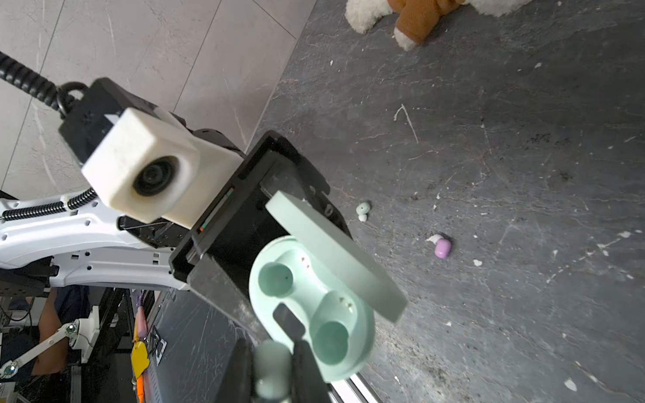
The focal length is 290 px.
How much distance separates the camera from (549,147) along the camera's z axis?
1.145ft

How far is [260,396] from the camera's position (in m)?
0.083

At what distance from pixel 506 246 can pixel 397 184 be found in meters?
0.142

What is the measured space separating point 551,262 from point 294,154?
29.0 cm

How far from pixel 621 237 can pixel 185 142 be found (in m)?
0.369

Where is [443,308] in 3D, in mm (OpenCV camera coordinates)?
(133, 114, 374)

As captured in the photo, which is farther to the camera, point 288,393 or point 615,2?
point 615,2

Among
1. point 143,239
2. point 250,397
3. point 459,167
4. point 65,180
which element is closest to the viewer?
point 250,397

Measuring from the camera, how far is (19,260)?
28.0 cm

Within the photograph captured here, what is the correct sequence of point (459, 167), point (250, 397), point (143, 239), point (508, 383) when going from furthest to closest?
point (459, 167) → point (508, 383) → point (143, 239) → point (250, 397)

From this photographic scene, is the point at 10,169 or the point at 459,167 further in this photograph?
the point at 10,169

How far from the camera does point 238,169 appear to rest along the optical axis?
0.167m

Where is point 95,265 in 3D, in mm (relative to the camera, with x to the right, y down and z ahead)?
(-316, 84, 364)

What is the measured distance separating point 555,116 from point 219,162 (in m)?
0.362

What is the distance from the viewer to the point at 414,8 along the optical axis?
41.3cm

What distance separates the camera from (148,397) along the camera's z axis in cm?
72.6

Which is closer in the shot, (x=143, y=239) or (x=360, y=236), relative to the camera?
(x=143, y=239)

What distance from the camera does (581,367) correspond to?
0.990 feet

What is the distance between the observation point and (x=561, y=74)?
35.6 cm

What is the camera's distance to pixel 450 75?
43.2cm

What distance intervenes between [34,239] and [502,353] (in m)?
0.497

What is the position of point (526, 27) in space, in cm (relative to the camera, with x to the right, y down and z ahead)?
(23.7, -19.5, 38.7)

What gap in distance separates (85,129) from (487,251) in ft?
1.251
